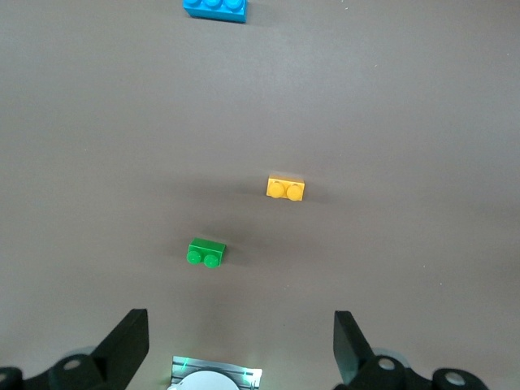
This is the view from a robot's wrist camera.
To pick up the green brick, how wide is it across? 4.5 cm
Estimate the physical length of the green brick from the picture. 6.3 cm
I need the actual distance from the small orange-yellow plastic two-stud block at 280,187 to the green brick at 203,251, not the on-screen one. 18.8 cm
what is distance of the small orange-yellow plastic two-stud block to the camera 54.3 cm
